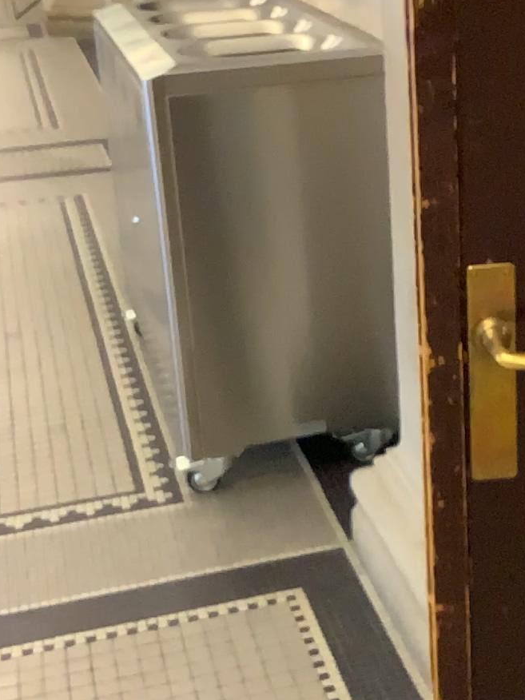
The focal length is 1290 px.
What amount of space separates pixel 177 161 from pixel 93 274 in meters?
1.87

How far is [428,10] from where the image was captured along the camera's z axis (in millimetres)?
1147

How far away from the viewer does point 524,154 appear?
120cm

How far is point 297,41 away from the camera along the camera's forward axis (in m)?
2.92

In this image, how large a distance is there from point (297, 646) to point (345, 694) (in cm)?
18

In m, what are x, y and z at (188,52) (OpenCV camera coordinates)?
(-0.16, -0.65, 2.84)

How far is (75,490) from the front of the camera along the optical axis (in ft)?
10.4

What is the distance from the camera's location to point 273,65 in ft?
8.98

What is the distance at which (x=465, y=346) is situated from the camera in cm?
126

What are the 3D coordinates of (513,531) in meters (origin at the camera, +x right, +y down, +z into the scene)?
(0.27, 0.19, 1.36)

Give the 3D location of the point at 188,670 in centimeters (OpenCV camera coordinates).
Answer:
(-14, 60, 249)

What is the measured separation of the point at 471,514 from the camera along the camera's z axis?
4.41 ft

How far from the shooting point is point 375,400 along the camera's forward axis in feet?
9.55

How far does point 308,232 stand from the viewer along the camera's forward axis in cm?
291
